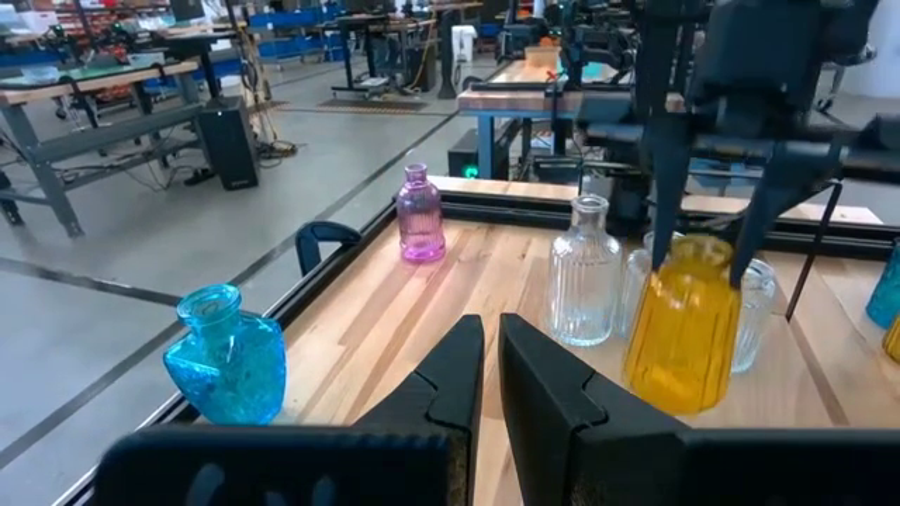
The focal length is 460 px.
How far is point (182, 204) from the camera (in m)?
3.426
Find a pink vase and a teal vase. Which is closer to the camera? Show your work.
Pink vase: pixel (419, 217), depth: about 61.8 cm
Teal vase: pixel (228, 356), depth: about 34.7 cm
Comparison: 34.7 < 61.8
Answer: teal vase
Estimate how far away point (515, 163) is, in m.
2.855
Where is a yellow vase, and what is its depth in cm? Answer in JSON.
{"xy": [682, 326], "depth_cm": 27.8}
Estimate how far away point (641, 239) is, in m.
0.661
